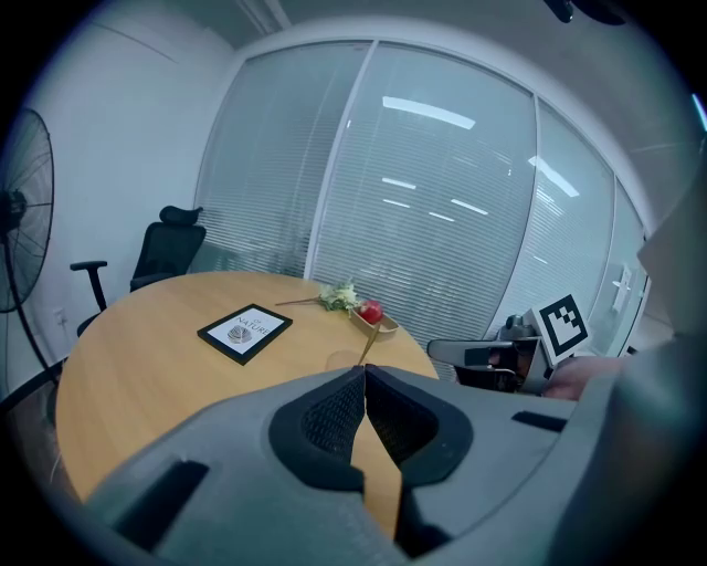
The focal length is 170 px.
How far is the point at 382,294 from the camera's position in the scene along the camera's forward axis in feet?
2.808

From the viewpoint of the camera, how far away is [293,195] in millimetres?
803

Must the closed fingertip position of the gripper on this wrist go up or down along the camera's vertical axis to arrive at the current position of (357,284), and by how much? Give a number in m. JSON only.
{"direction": "up", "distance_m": 0.045}

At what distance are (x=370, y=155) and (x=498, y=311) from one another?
107.6 cm

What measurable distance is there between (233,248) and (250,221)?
0.221m

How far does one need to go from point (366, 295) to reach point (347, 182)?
0.582 m

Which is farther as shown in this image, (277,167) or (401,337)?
(277,167)

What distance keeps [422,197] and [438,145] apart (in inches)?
11.63

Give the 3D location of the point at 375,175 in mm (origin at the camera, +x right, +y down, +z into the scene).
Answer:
(90, -524, 725)

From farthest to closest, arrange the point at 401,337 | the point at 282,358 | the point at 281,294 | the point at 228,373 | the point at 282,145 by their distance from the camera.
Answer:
the point at 282,145 > the point at 281,294 > the point at 401,337 > the point at 282,358 > the point at 228,373

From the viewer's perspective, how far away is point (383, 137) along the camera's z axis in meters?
0.668

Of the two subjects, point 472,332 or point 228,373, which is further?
point 472,332

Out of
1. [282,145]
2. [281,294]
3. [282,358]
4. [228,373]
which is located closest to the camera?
[228,373]

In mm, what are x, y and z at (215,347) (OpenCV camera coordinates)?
(-302, 139, 283)

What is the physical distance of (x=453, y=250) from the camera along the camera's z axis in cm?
75.1

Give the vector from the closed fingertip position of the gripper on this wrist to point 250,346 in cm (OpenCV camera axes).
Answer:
(-24.3, 8.7, 21.1)

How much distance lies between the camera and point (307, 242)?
0.855 metres

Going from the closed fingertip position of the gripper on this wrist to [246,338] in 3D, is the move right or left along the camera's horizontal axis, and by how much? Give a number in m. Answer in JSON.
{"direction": "left", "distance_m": 0.264}

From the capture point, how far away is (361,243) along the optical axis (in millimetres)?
811

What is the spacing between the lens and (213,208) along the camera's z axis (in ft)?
2.884

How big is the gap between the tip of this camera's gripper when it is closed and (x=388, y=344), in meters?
0.420

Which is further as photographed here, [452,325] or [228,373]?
[452,325]

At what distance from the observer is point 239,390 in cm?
22.6

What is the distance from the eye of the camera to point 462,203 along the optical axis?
27.25 inches

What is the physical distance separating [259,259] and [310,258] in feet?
1.198

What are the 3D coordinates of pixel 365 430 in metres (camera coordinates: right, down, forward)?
(0.014, 0.249, 0.227)

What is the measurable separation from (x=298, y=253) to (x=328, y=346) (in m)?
0.613
